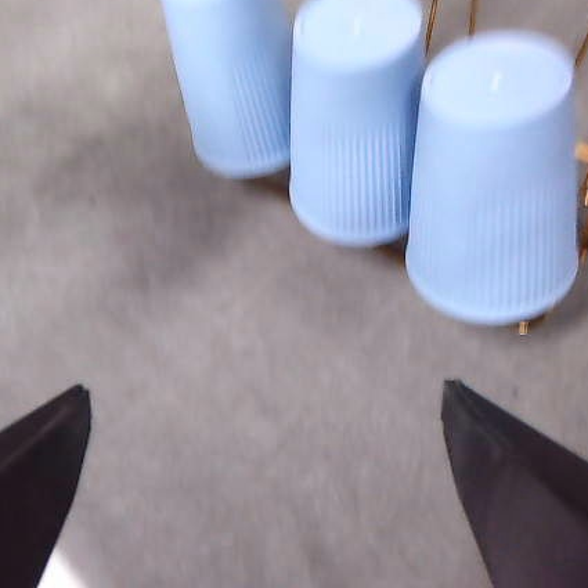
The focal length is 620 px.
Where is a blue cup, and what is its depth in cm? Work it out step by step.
Pixel: (493, 238)
Opposite edges: (492, 32), (492, 324)
Size in the image = 324 - 32 = 292 px
Real size: about 12.8 cm
Distance from the camera = focal length * real size / size in the image = 620 * 12.8 / 292 = 27.2 cm
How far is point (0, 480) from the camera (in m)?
0.088
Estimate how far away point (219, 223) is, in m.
0.419
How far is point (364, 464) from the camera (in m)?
0.319
